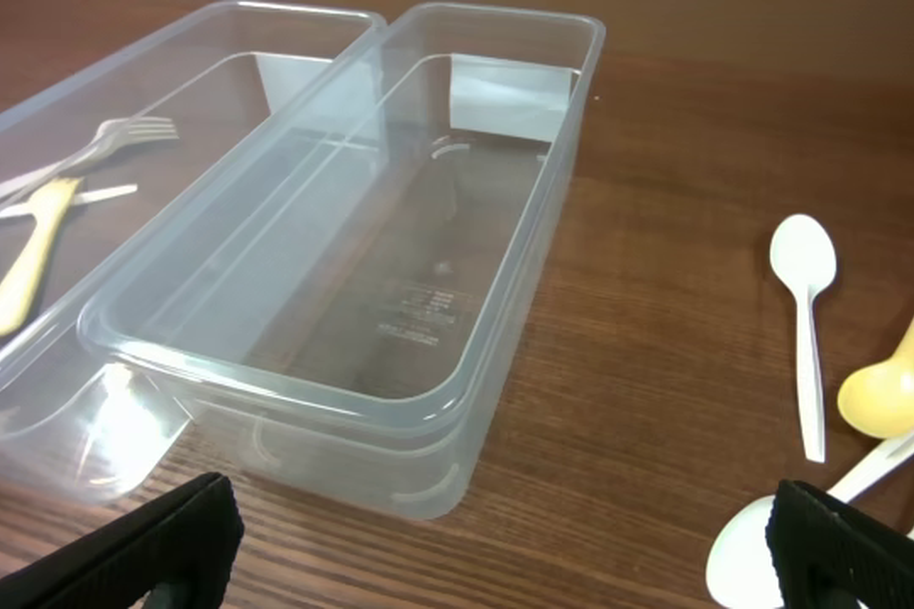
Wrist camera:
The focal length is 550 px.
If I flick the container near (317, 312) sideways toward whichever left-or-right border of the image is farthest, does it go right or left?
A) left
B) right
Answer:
B)
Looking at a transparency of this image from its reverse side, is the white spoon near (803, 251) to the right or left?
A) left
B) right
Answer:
A)
